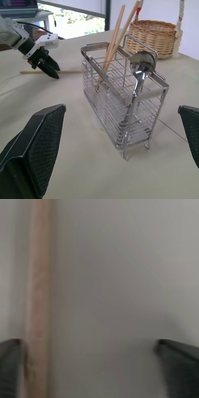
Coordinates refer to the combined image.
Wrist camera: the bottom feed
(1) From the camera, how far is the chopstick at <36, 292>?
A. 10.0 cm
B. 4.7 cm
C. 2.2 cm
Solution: A.
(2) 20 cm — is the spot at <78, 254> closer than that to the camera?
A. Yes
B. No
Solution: A.
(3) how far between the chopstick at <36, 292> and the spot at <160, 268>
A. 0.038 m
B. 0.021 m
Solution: A.
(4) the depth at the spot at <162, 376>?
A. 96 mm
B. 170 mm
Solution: A.
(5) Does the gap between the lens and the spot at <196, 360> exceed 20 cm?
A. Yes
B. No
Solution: B.
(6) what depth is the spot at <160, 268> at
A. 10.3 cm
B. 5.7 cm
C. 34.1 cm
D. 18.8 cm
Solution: A.
